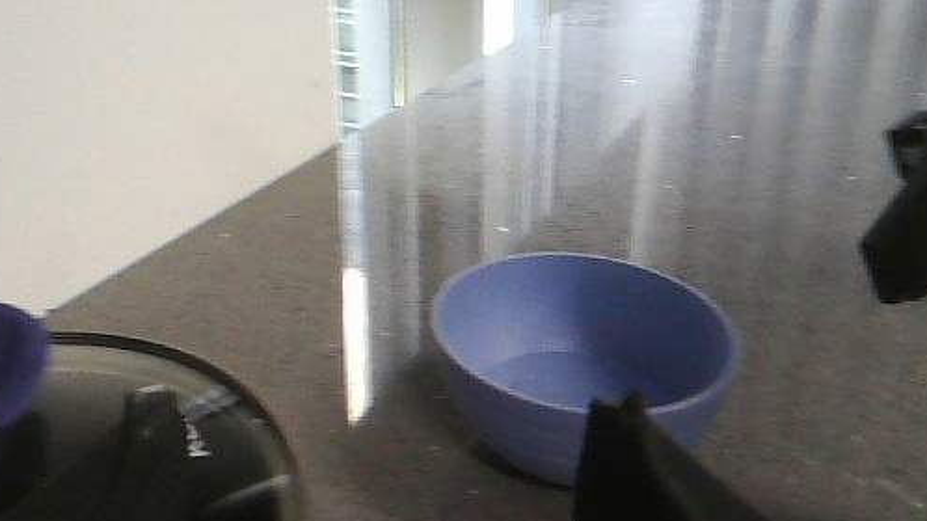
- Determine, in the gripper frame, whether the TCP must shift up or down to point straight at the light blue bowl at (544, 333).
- Down
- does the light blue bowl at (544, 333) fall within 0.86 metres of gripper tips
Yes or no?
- Yes
